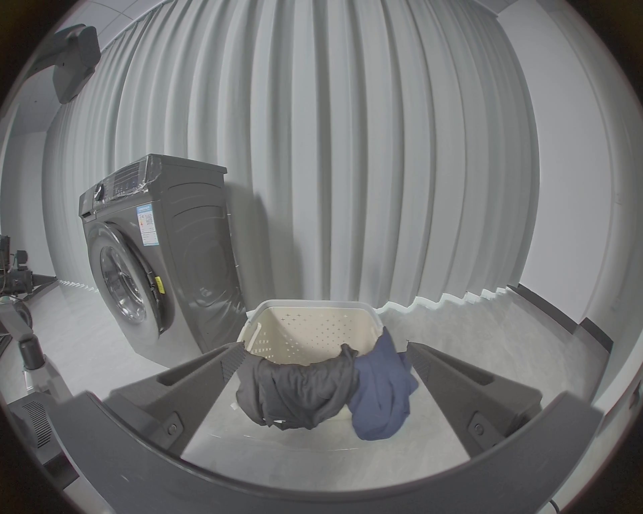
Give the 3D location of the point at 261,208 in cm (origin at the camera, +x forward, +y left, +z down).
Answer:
(86.9, 31.9, -25.5)

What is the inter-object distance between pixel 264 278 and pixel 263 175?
22.99 inches

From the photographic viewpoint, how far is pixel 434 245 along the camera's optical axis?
0.977 metres

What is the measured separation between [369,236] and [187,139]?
4.045ft

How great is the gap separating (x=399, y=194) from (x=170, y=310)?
110.6cm

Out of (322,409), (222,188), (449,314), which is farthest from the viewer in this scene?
(449,314)

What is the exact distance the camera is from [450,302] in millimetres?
1080

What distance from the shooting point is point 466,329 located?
80.5 cm

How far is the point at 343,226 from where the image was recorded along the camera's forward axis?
90.0 cm

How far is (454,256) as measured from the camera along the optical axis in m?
1.004

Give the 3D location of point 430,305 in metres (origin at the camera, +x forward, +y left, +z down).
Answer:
(1.059, -0.749, 0.331)

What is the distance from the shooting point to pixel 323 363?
14.31 inches

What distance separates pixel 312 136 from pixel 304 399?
0.979 m

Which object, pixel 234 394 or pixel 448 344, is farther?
pixel 448 344

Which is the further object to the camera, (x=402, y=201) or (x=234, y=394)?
(x=402, y=201)

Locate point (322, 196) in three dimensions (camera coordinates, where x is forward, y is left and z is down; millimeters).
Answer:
(834, -1, -301)

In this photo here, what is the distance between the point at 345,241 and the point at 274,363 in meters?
0.692

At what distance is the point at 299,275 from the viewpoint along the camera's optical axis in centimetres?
102.7

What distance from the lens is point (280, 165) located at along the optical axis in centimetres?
80.2

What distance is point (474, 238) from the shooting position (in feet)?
2.998

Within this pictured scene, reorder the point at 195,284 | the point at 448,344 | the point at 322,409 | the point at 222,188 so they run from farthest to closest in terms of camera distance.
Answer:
the point at 448,344 > the point at 222,188 > the point at 195,284 > the point at 322,409

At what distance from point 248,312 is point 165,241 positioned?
0.747m

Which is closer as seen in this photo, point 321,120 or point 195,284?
point 195,284
